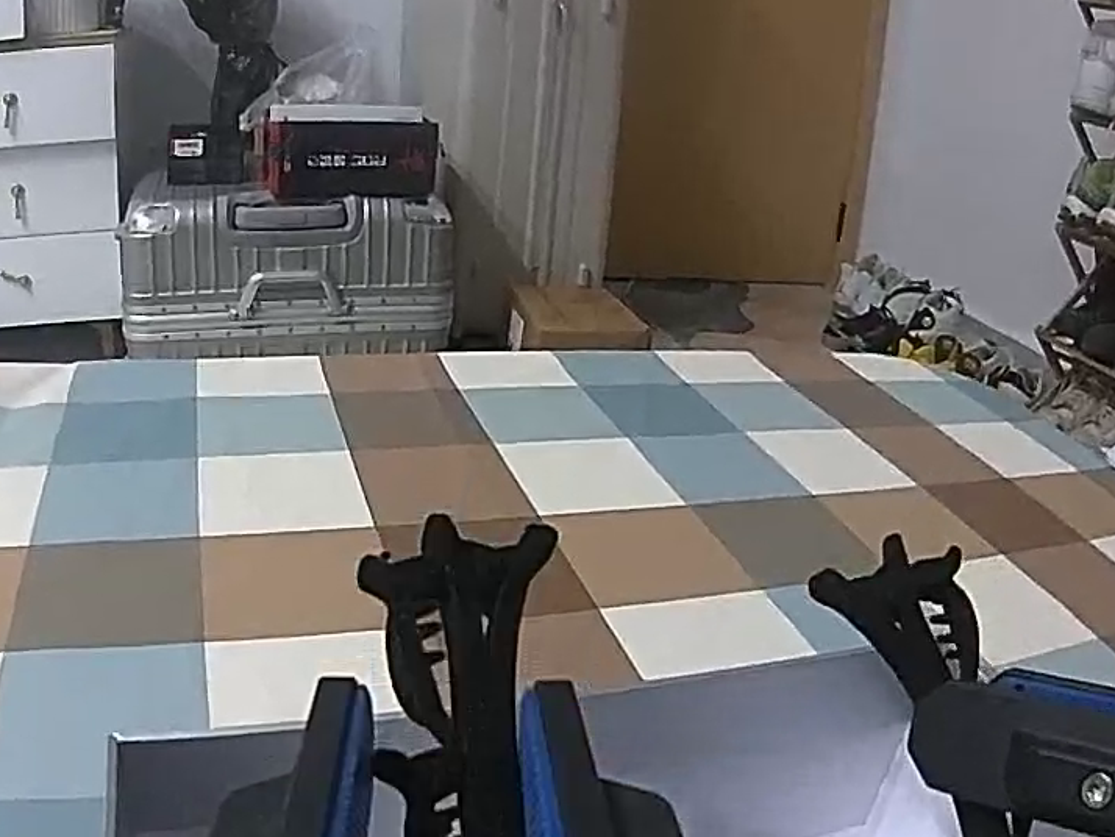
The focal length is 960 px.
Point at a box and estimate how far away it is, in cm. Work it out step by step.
Location: (550, 319)
Endpoints: (511, 316), (634, 316)
Apparent size = 634 - 511 = 123 px
True size ≈ 19.3 cm
Distance from the camera = focal length * true size / apparent size = 960 * 19.3 / 123 = 150.6 cm
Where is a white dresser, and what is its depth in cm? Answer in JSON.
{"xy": [13, 114], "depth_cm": 132.5}
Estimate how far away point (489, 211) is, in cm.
154.1
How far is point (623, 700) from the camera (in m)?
0.179
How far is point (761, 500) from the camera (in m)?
0.392
